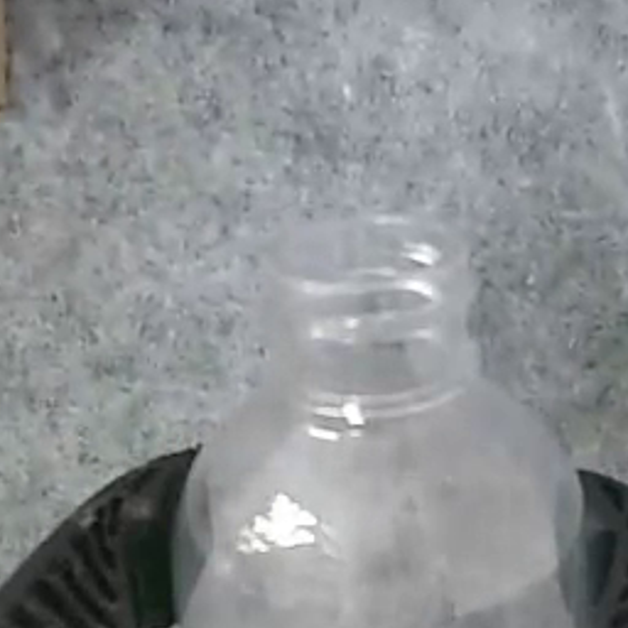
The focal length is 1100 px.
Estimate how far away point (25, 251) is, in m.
0.19
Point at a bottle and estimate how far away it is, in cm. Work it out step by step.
Location: (383, 602)
Endpoints: (175, 561), (582, 561)
Size in pixels = 582 - 175 = 407 px
Actual size ≈ 4.6 cm
Distance = focal length * actual size / size in pixels = 1100 * 4.6 / 407 = 12.4 cm
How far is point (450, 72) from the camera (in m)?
0.20
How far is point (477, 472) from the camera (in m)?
0.13
